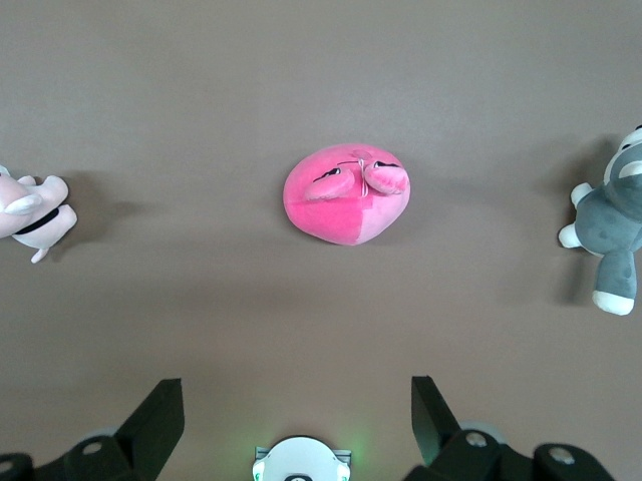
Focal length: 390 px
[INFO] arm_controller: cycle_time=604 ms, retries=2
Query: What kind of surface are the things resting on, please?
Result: They are resting on a plain, smooth, greyish-beige surface.
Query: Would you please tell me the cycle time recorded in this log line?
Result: 604 ms
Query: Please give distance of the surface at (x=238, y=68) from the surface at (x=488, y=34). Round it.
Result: approximately 40 cm
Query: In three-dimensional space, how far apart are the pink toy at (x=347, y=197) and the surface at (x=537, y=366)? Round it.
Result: approximately 51 cm
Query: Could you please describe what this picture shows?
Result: Three soft toys, a round bright pink one between a pale pink one and a blue-grey and white one, lie in front of two black gripper fingers and a white rounded device.
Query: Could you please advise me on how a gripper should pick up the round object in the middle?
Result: Please close the fingers gently around its sides, as it looks soft and could squash.
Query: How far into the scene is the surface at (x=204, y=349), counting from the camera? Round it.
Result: approximately 71 cm
